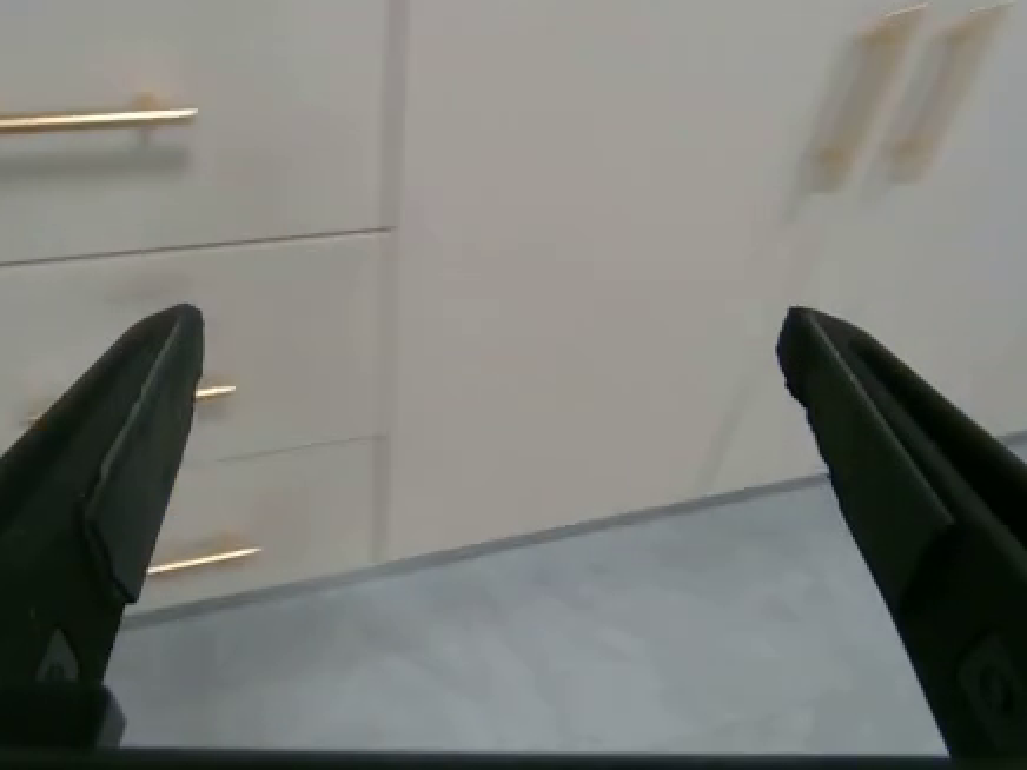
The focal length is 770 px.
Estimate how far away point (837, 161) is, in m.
0.67
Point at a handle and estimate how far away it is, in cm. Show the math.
Location: (884, 38)
Endpoints: (818, 180), (898, 10)
Size in pixels = sqrt((898 - 818)^2 + (180 - 10)^2) = 188 px
Physical size ≈ 14.5 cm
Depth = focal length * physical size / size in pixels = 770 * 14.5 / 188 = 59.4 cm
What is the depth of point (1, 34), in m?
0.42
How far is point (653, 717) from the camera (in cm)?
89.7
